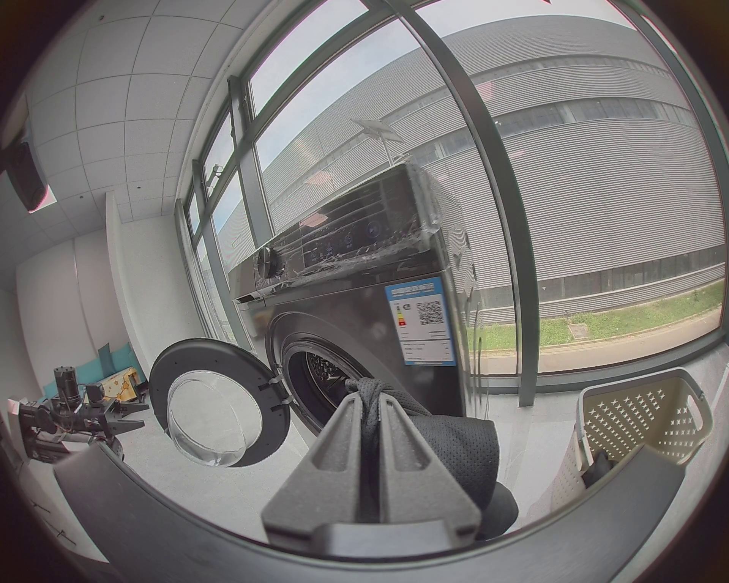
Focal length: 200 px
depth gap the point at (211, 196) vs the point at (286, 139): 85.3 centimetres
depth gap the point at (226, 255) vs the point at (487, 315): 138.4 centimetres
depth gap the point at (527, 230) vs the point at (403, 321): 26.3 centimetres
3D distance between the point at (487, 315) and the point at (211, 196): 306.5 centimetres
depth reading for the point at (414, 113): 66.3 centimetres
distance the point at (414, 113) to the point at (403, 321): 93.2 centimetres
